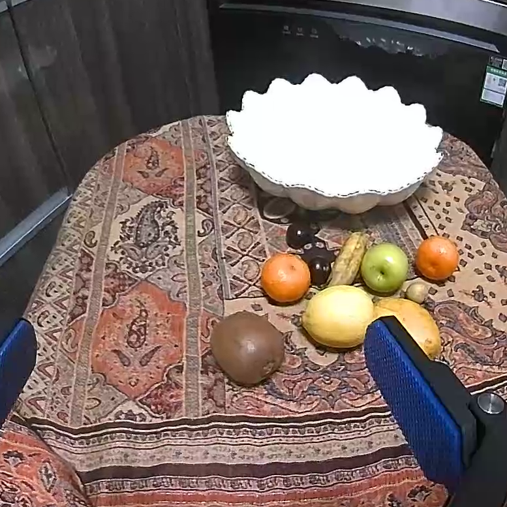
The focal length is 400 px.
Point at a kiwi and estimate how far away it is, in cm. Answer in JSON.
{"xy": [246, 342], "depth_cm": 30.0}
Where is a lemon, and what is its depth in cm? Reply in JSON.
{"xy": [337, 316], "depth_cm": 30.9}
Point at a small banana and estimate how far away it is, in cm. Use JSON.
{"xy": [348, 263], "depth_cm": 37.2}
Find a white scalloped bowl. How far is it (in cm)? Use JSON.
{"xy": [355, 160], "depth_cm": 52.6}
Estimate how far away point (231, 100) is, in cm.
86.8
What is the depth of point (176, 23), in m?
0.76
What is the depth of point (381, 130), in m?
0.54
